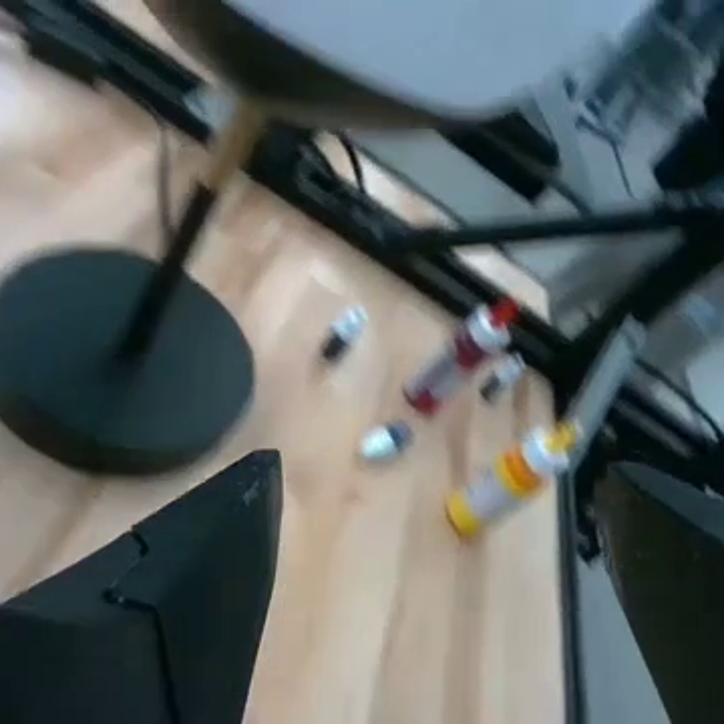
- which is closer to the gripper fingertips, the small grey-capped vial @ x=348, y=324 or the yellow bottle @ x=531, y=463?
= yellow bottle
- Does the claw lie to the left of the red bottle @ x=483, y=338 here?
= Yep.
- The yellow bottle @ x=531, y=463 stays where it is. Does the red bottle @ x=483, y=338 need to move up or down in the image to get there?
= down
